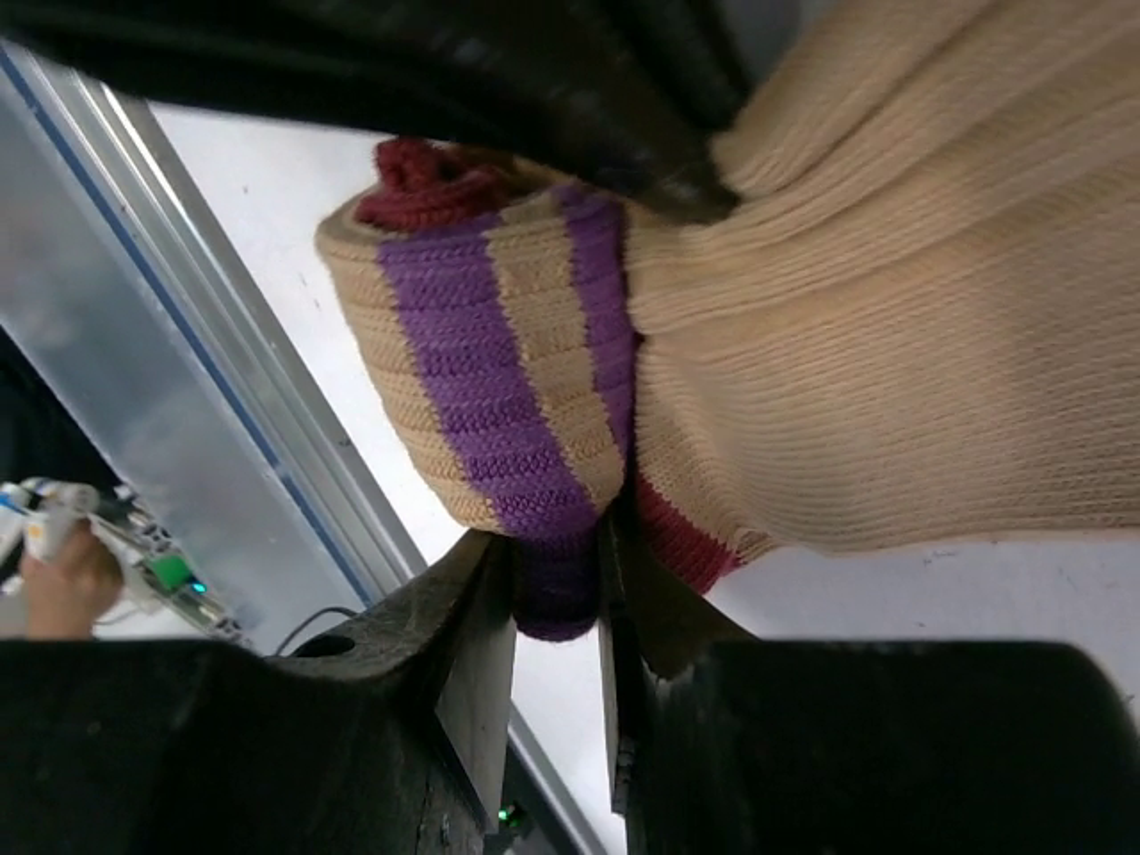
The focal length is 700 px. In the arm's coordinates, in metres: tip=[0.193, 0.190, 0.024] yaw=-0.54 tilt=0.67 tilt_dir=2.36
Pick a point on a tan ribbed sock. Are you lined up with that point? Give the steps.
Tan ribbed sock: pixel (887, 357)
Going straight down, the gripper lands at: (587, 484)
Offset right in the picture: about 0.051 m
Offset up in the picture: about 0.059 m
Picture right, in the arm's axes = (cos(yaw), sin(yaw)) = (cos(-0.54), sin(-0.54)) = (0.858, -0.514)
Picture up, in the arm's axes = (-sin(yaw), cos(yaw)) = (0.514, 0.858)
Move = offset right * picture right + offset up * picture up = 0.051 * (0.858, -0.514) + 0.059 * (0.514, 0.858) = (0.074, 0.024) m
New position = tip + move = (0.193, 0.190) + (0.074, 0.024) = (0.267, 0.214) m
Length of the move = sqrt(0.074^2 + 0.024^2) = 0.078 m
Lined up (within 0.02 m)? 0.078 >= 0.02, so no
